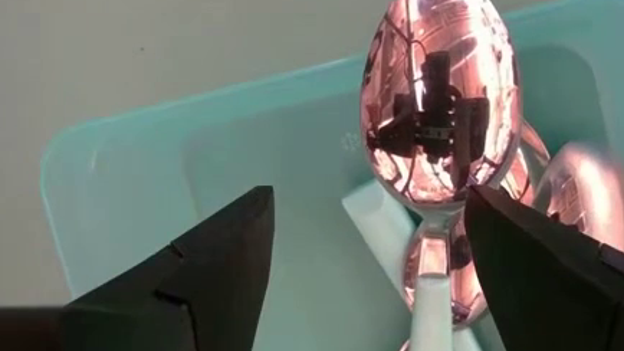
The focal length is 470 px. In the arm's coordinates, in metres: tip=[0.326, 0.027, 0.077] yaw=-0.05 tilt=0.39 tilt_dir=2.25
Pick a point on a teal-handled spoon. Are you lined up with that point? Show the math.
Teal-handled spoon: at (439, 104)
Spot straight below the gripper: (392, 199)
Offset right in the picture ≈ 0.012 m
Offset up in the picture ≈ 0.025 m
Picture right, in the arm's axes = (cos(yaw), sin(yaw)) = (cos(-0.05), sin(-0.05)) = (0.999, -0.050)
Picture up, in the arm's axes = (-sin(yaw), cos(yaw)) = (0.050, 0.999)
Move = offset right × picture right + offset up × picture up = 0.012 × (0.999, -0.050) + 0.025 × (0.050, 0.999) = (0.013, 0.024) m
Goal = tip + move = (0.326, 0.027) + (0.013, 0.024) = (0.339, 0.051) m
Distance to move = √(0.013² + 0.024²) = 0.027 m
Lined up (within 0.02 m)? 0.027 ≥ 0.02, so no
